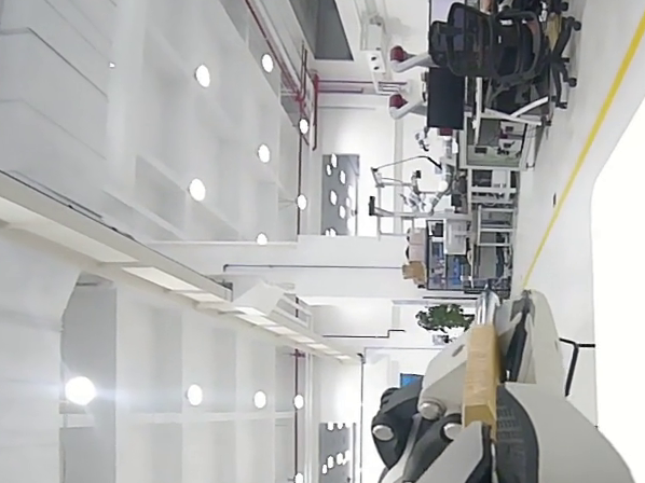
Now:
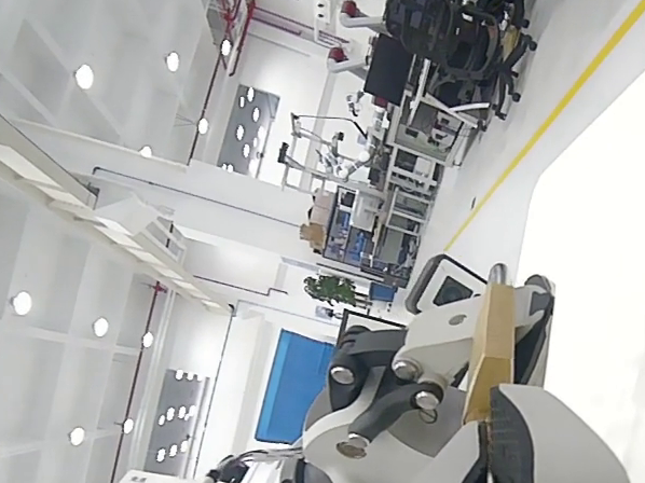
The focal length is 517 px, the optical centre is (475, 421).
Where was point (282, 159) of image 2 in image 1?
[372, 211]
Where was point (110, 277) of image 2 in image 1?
[258, 355]
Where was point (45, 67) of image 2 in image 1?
[165, 190]
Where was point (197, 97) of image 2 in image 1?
[291, 177]
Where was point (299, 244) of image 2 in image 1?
[404, 284]
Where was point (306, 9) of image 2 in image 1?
[362, 66]
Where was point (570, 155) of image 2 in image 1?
[620, 153]
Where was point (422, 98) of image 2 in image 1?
[482, 114]
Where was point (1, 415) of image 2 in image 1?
out of view
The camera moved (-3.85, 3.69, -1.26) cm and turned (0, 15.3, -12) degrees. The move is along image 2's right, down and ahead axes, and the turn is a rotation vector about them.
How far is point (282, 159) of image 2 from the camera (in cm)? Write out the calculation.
In image 1: (372, 211)
Lens distortion: too large to triangulate
Depth by eye ≈ 626.4 cm
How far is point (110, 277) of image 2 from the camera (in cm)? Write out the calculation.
In image 1: (258, 355)
Lens distortion: too large to triangulate
Depth by eye ≈ 551.8 cm
